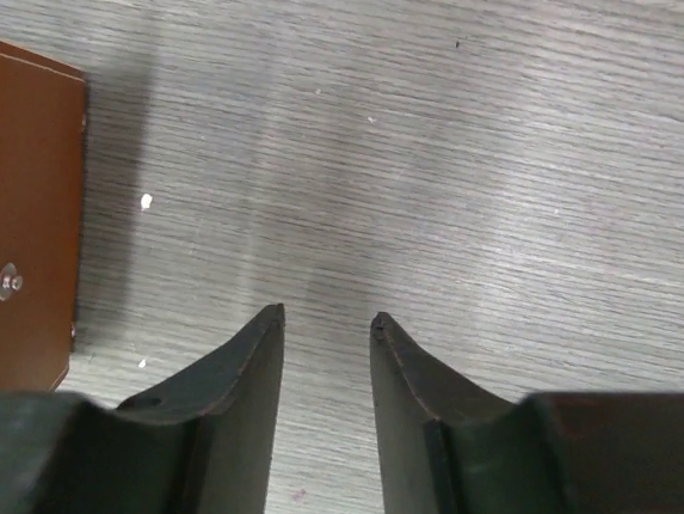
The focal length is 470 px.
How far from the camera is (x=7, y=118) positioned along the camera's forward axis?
114 mm

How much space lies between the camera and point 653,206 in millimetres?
157

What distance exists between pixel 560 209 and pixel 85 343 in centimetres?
17.8

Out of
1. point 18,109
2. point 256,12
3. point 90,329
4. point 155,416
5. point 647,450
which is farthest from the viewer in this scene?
point 90,329

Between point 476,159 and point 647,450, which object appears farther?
point 476,159

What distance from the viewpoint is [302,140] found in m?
0.155

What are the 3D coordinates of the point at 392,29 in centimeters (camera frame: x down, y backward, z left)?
(-7.1, -14.6, -1.6)

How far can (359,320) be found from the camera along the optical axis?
0.554ft

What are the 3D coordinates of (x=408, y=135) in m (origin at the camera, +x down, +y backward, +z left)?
(-0.040, -0.154, -0.022)

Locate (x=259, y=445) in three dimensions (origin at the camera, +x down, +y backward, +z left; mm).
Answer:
(44, -108, 19)

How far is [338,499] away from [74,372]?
0.378ft

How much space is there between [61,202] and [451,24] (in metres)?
0.135

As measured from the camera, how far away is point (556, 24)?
145 mm

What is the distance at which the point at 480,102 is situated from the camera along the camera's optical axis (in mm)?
151

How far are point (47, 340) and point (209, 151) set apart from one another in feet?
0.271

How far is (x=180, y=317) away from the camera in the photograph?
0.170 m

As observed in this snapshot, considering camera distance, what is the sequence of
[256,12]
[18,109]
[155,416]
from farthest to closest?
[256,12] > [18,109] > [155,416]

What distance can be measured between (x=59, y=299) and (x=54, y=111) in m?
0.061

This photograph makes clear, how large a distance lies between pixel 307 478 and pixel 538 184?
141mm

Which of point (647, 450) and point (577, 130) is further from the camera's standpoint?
point (577, 130)

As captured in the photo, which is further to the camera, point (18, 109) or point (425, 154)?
point (425, 154)

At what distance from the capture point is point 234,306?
6.64 inches

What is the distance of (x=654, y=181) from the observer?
155 mm
